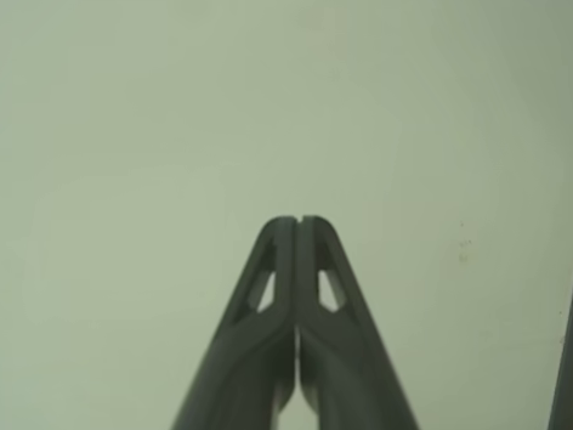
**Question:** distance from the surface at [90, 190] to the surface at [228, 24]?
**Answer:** 22.6cm.

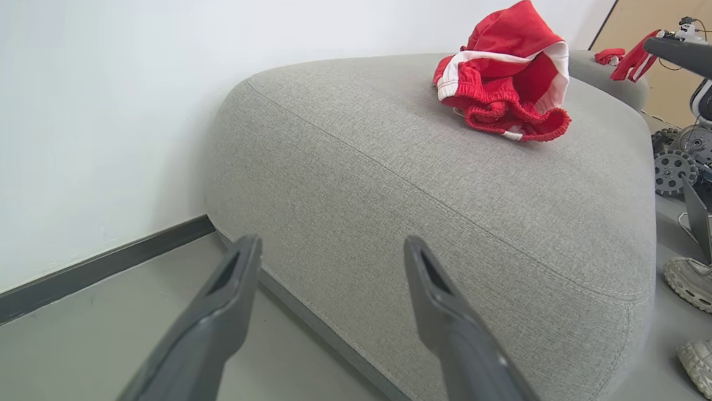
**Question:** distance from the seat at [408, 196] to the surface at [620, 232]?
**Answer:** 20.7cm.

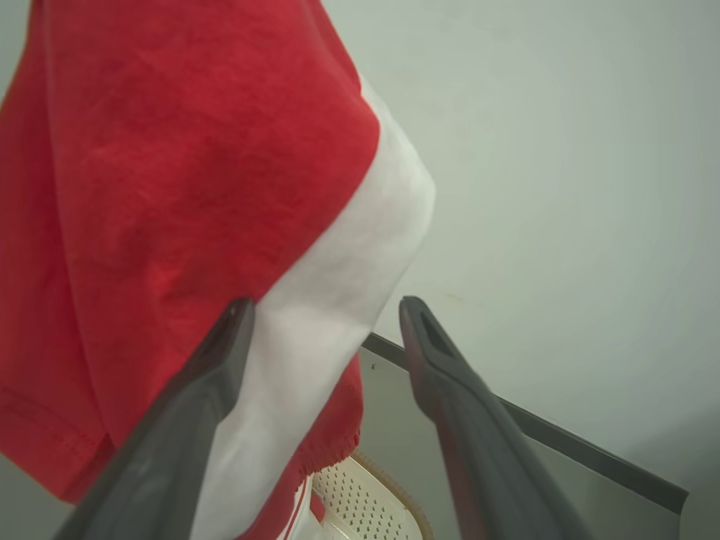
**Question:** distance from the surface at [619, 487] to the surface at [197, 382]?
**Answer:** 71.5cm.

